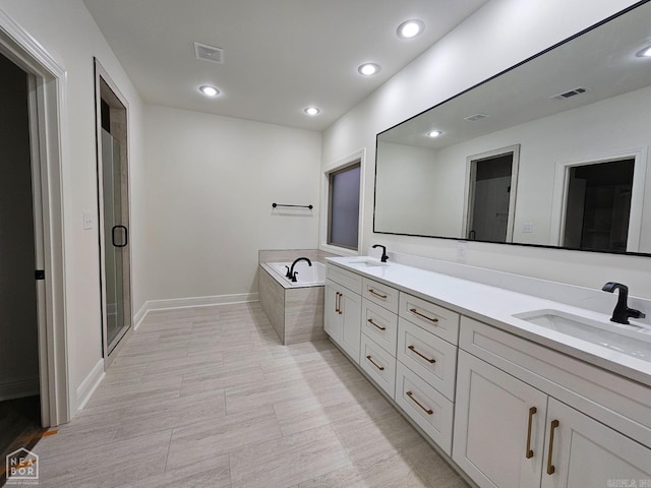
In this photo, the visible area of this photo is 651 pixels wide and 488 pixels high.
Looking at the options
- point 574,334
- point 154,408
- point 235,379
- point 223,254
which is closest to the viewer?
point 574,334

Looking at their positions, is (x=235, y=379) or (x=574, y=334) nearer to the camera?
(x=574, y=334)

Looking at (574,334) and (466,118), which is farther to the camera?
(466,118)

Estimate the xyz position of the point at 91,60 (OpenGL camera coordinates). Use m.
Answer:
(-1.61, 1.26, -1.88)

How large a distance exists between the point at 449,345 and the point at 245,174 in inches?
132

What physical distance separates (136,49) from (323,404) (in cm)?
311

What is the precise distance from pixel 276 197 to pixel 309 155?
0.82m

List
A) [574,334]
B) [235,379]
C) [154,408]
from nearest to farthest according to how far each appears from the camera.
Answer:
[574,334] → [154,408] → [235,379]

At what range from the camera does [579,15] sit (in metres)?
1.27

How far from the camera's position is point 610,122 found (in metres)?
1.18

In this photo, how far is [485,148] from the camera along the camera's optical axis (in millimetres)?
1765

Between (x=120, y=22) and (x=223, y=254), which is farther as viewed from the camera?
(x=223, y=254)

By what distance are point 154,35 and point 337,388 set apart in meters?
2.97

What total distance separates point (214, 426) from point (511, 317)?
5.49ft

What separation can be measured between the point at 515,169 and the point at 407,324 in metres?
1.08

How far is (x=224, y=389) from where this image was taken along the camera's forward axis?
6.41ft

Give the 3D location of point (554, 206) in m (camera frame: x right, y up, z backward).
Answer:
(1.15, 0.19, -1.38)

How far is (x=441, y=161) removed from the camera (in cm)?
210

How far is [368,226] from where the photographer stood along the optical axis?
2939 mm

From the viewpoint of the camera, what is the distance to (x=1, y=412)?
64.4 inches

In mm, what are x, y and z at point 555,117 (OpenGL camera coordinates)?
(1148, 631, -1362)

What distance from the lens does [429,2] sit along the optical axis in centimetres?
168

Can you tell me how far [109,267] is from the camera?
8.26ft
